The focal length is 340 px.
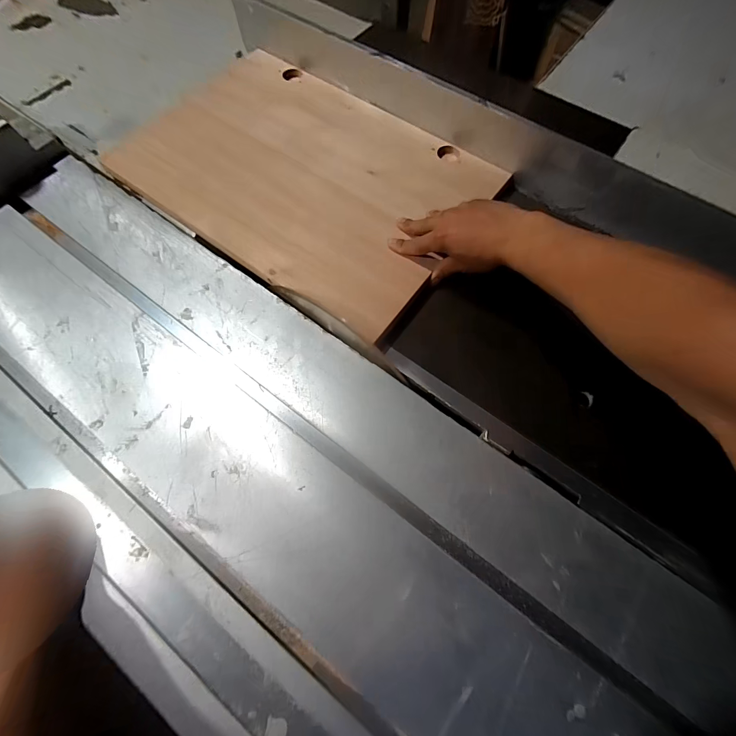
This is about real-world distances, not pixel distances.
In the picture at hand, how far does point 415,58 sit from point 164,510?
7.268 feet

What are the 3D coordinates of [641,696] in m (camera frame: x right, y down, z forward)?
(0.248, 0.297, 0.307)

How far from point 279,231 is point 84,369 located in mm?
298

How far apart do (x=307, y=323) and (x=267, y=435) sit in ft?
0.489

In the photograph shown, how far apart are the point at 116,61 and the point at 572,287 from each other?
948 millimetres

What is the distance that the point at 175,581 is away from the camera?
33.5cm

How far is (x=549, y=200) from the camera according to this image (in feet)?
1.671

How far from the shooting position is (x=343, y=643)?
1.068 ft

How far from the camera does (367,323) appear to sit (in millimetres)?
415

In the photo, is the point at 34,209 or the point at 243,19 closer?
the point at 34,209

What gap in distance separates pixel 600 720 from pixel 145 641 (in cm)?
41.8

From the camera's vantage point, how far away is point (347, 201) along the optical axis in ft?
1.595

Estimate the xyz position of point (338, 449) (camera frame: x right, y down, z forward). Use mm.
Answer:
(-33, 92, 385)

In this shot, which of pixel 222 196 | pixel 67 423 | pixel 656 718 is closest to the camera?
pixel 656 718

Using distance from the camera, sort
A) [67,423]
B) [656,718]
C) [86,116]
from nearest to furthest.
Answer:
[656,718] → [67,423] → [86,116]

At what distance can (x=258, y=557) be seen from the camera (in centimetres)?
34.2

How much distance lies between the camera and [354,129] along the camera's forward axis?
553 mm

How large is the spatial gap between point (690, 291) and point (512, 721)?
1.263ft

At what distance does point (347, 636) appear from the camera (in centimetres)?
32.8

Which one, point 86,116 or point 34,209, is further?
point 86,116

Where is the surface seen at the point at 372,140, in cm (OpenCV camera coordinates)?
(0.7, -36.4, 54.2)

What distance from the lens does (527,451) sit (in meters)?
0.392

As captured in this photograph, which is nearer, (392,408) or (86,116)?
(392,408)
